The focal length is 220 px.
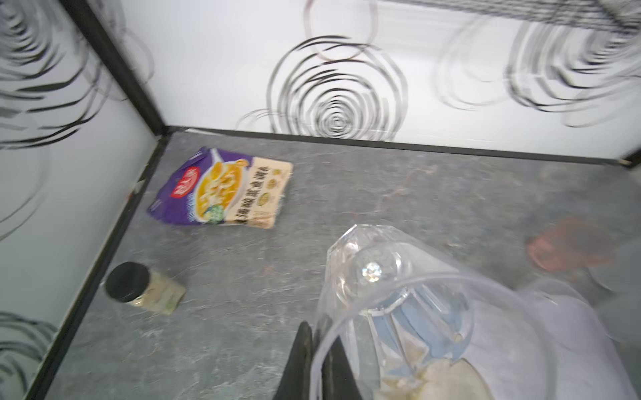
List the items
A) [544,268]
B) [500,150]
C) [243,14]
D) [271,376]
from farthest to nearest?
1. [500,150]
2. [544,268]
3. [243,14]
4. [271,376]

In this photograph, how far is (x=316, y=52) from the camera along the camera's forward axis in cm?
43.0

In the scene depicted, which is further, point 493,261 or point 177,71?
point 177,71

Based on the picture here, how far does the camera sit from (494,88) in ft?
1.522

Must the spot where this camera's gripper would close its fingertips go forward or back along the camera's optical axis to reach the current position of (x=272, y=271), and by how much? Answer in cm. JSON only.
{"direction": "forward", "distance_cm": 28.7}

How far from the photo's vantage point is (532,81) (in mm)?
448

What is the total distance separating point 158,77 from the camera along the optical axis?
47.9 cm

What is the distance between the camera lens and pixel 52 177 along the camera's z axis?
34.6cm

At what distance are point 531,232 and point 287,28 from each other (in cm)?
60.0

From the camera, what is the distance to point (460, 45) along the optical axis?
0.407 meters

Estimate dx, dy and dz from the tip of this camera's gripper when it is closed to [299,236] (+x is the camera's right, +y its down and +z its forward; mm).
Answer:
(-35, 10, 321)

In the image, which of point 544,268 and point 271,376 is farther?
point 544,268

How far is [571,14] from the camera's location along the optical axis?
36.1 centimetres

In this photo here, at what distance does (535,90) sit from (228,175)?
2.126 ft

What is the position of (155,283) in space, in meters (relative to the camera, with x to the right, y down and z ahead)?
(-0.209, 0.098, 0.288)

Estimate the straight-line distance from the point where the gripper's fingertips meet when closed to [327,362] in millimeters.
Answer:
25

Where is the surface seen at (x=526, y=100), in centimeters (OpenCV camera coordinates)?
(44.5, -20.4, 48.0)

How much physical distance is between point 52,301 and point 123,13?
46.5 centimetres

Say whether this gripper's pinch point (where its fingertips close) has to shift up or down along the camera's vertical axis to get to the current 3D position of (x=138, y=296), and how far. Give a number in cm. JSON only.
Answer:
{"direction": "down", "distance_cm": 5.6}

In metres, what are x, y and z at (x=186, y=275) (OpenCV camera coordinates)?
(-0.218, 0.114, 0.371)

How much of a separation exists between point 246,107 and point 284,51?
0.502 feet

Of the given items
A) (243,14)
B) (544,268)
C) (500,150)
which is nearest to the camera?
(243,14)

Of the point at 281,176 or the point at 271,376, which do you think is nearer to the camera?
the point at 271,376

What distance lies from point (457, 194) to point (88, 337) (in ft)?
2.242

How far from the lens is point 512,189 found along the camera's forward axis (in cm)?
50.3

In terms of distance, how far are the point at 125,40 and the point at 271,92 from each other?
0.280 m

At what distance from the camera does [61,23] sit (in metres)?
0.346
